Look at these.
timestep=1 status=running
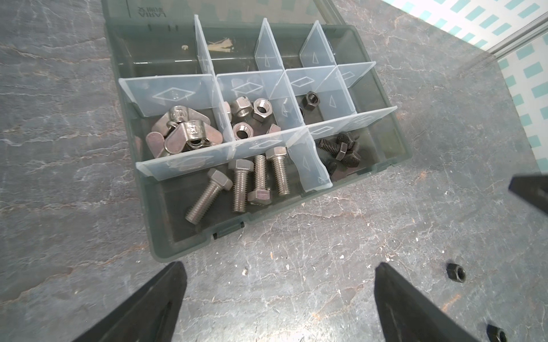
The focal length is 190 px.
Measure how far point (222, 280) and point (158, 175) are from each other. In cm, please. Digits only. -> 11.0
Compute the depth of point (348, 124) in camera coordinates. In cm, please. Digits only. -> 24.0
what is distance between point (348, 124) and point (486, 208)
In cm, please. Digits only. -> 34.4
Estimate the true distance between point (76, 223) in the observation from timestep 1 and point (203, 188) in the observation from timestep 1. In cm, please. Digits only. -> 10.2
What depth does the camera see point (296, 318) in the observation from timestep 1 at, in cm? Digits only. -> 19.6
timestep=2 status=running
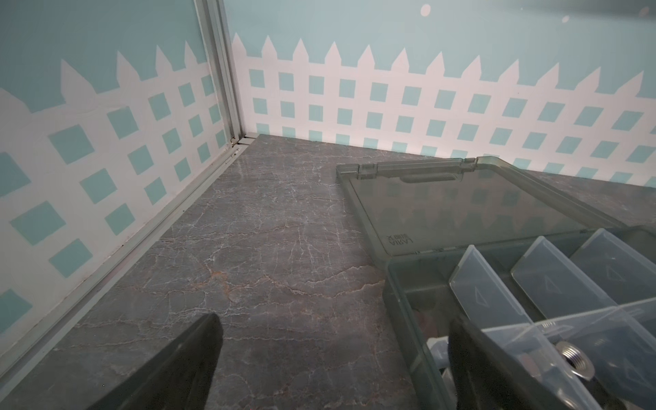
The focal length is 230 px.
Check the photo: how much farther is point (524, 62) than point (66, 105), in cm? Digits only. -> 14.1
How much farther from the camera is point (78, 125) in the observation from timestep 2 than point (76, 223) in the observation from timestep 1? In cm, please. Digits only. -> 8.3
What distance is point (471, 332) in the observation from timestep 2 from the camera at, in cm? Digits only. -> 7.9
